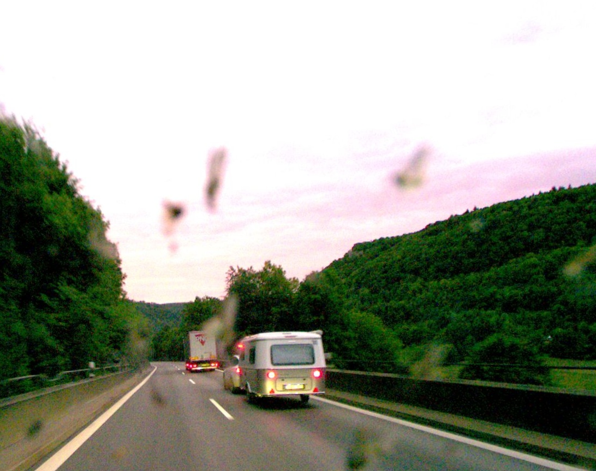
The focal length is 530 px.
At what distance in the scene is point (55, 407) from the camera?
1126 cm

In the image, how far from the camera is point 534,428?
31.9ft

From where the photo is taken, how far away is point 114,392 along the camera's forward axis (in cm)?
2104

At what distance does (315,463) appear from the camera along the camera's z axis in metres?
7.30

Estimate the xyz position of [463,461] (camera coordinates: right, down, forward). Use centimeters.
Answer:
(225, 310, 769)

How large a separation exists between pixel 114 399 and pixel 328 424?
398 inches

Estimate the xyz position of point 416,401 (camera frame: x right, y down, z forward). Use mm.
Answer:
(2864, 4058, 13738)

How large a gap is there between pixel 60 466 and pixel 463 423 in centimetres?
753

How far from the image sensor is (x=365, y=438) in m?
9.54

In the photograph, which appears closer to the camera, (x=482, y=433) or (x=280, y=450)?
(x=280, y=450)

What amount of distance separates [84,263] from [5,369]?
17455 mm

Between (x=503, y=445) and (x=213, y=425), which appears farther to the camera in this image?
(x=213, y=425)

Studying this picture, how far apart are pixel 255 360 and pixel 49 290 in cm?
3290

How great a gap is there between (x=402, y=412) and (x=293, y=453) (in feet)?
18.4

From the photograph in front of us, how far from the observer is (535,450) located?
8.53 metres

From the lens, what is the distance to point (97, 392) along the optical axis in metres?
18.7

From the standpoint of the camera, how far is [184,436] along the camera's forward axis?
9503 millimetres

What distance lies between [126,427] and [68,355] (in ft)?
75.0

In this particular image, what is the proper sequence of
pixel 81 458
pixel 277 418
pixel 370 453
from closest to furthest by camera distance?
pixel 81 458
pixel 370 453
pixel 277 418

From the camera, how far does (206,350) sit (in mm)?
47434

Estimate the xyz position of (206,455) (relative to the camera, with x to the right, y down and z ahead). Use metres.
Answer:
(-1.35, 3.28, 7.65)

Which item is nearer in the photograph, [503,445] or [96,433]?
[503,445]

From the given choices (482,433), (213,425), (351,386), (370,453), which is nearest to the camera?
(370,453)
